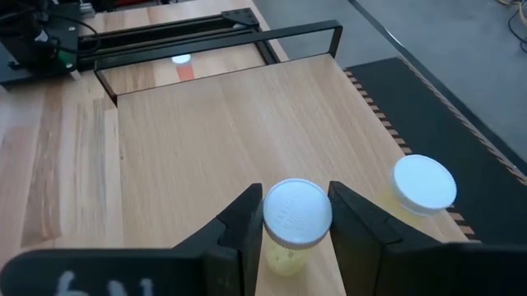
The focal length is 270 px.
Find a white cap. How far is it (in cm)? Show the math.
Position in the image: (297, 205)
Edge pixels: (297, 178), (297, 248)
Span in the image = 248 - 178 = 70 px
Real span: about 2.7 cm
Depth = focal length * real span / span in the image = 270 * 2.7 / 70 = 10.4 cm
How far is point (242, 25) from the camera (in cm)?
50.7
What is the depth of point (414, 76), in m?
1.83
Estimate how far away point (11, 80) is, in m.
0.40
